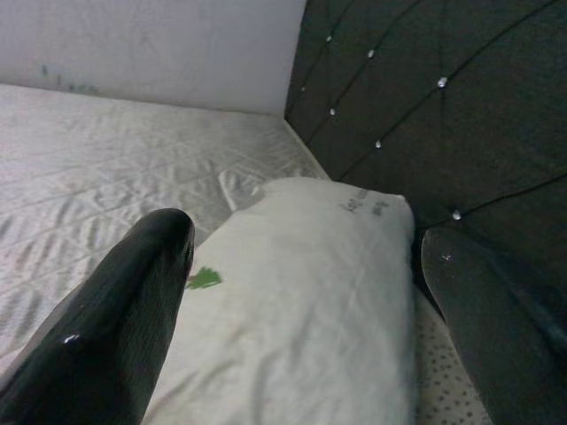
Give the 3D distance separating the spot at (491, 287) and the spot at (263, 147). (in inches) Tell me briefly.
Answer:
43.3 inches
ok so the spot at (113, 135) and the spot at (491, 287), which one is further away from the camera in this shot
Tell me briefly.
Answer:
I'd go with the spot at (113, 135).
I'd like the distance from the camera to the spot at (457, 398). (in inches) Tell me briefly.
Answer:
It's 20.1 inches away.
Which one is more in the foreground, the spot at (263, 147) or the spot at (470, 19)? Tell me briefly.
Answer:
Should be the spot at (470, 19).
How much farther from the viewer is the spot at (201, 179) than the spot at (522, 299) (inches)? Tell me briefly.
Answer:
32.8 inches, approximately.
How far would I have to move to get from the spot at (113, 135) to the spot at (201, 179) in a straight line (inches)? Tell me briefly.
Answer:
The distance is about 12.6 inches.
